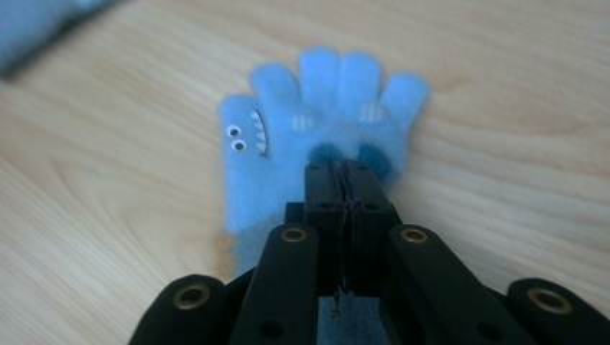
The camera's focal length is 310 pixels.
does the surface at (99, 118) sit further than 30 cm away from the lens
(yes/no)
no

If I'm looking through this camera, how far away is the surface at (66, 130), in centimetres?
15.7 cm.

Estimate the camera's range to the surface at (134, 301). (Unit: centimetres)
12.4 cm from the camera.

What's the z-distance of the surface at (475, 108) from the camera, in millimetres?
I'd say 141 mm.

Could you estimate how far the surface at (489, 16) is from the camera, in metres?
Somewhere near 0.160 m.

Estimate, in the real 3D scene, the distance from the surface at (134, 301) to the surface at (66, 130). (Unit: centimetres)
Around 9.5 cm, point to point.

